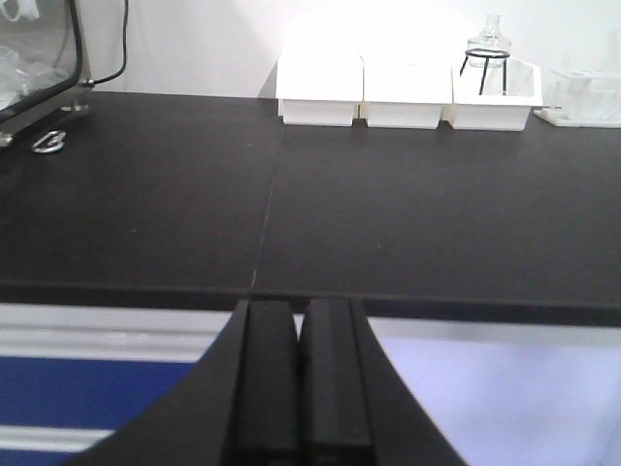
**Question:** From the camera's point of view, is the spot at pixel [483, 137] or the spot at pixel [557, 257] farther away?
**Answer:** The farther one is the spot at pixel [483, 137].

